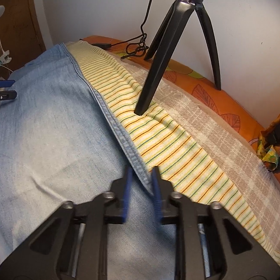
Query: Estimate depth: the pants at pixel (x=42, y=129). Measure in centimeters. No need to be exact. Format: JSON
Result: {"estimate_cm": 14}
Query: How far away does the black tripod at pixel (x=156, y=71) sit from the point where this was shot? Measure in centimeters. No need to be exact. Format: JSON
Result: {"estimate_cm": 14}
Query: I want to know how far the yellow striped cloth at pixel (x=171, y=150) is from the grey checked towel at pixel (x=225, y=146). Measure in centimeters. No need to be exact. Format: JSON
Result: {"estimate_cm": 7}
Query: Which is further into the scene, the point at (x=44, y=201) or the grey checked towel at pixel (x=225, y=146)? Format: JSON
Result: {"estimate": "grey checked towel at pixel (x=225, y=146)"}
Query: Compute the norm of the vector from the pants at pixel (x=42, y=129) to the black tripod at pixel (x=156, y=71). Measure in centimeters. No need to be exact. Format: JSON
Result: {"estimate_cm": 16}
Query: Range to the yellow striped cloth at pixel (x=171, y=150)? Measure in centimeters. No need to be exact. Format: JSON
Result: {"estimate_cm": 14}
